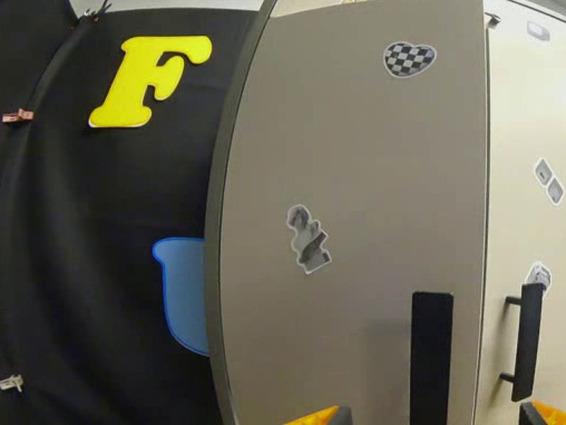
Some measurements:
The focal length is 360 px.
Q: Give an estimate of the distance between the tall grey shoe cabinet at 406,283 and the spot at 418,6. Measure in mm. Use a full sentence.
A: distance from the tall grey shoe cabinet at 406,283 to the spot at 418,6 is roughly 326 millimeters
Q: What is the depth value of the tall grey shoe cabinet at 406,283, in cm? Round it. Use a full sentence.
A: Along the camera's viewing axis, the tall grey shoe cabinet at 406,283 is 28 centimeters out.
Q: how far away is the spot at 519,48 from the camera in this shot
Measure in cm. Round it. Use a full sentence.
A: Relative to the camera, the spot at 519,48 sits at a depth of 39 centimeters.
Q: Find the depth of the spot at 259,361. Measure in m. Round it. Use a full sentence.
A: From the lens, the spot at 259,361 is about 0.34 meters away.
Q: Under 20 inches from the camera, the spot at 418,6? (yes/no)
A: Yes
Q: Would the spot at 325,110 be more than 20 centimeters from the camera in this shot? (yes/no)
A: Yes
